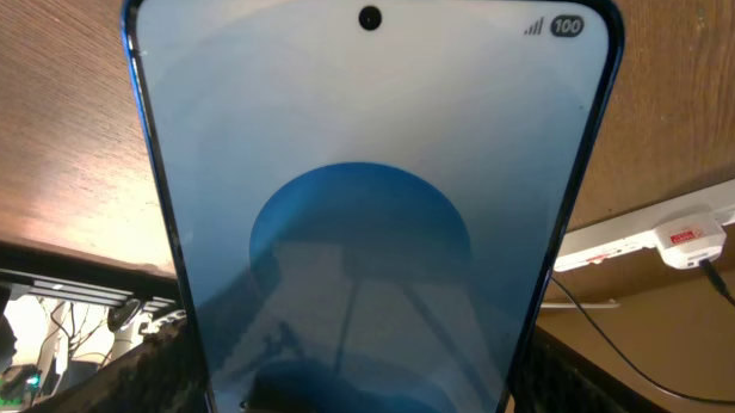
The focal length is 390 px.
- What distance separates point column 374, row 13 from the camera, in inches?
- ~2.3 in
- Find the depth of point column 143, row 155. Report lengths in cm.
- ~24.4 cm
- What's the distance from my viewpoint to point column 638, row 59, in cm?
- ~22.1 cm
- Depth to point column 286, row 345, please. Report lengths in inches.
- ~3.4 in
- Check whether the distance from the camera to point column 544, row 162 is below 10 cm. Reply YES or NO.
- YES
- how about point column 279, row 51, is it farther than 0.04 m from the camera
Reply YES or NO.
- YES
